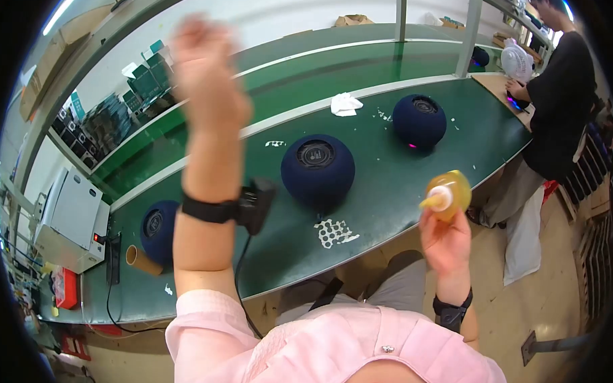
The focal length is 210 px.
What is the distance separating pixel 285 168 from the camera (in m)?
0.36

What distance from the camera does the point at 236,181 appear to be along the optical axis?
0.668 ft

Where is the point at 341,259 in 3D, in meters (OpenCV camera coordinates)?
(0.060, 0.117, 0.341)

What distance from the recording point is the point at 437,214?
0.23m

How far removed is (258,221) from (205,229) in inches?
2.58

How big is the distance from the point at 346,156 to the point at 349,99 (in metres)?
0.28

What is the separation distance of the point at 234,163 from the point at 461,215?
297 mm

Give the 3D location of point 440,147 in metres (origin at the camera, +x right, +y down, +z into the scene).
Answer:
(0.342, -0.113, 0.441)

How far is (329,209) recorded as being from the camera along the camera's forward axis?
383 mm

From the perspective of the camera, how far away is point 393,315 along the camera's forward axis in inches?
9.04

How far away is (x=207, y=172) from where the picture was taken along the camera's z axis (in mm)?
172

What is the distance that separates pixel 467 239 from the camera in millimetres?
225

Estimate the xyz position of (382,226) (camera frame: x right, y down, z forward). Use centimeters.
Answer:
(14.2, 6.5, 36.4)

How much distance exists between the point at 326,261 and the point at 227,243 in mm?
179

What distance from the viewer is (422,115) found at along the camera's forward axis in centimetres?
38.4

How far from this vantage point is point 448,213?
23.1 centimetres
